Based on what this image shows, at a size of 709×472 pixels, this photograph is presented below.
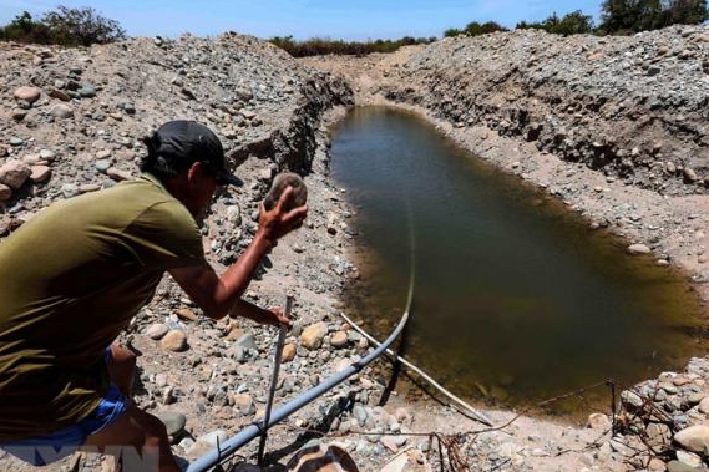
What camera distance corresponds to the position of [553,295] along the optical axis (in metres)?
7.81

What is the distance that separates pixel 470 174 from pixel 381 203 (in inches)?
150

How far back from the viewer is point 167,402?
4.22 m

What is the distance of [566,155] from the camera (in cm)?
1287

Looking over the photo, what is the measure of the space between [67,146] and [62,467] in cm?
531

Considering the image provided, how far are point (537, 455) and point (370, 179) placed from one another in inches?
418

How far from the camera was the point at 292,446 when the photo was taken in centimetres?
396

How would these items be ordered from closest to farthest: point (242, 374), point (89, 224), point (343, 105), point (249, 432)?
point (89, 224)
point (249, 432)
point (242, 374)
point (343, 105)

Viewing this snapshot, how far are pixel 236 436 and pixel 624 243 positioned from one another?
8.98m

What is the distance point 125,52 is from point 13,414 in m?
11.4

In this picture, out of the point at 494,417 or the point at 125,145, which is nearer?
the point at 494,417

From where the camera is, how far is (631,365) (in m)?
6.15

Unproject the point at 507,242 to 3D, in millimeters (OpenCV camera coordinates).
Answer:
(3456, 140, 9824)

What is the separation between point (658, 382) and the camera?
5210 millimetres

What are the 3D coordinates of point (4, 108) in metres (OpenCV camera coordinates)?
(-5.85, -2.12, 7.20)

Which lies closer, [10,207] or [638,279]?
[10,207]

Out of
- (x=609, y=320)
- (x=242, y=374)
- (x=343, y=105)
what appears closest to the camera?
(x=242, y=374)

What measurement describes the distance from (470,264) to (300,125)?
272 inches

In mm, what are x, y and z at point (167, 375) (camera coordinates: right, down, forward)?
(-1967, 1467, 4530)

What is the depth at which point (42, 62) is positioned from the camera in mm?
8669

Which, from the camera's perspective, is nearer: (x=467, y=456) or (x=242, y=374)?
(x=467, y=456)

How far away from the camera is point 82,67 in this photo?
8.95 m

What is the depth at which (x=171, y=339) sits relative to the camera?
491cm
